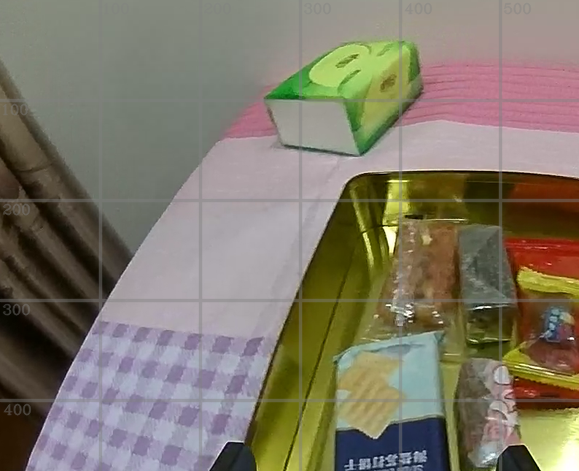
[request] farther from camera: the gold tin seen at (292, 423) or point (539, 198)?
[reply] Point (539, 198).
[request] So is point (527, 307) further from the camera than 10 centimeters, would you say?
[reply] Yes.
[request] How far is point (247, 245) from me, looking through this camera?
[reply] About 35.3 centimeters.
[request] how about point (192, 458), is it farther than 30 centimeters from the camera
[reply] No.
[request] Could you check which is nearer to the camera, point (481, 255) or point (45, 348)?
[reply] Point (481, 255).
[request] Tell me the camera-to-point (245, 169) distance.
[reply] About 44.3 centimeters.
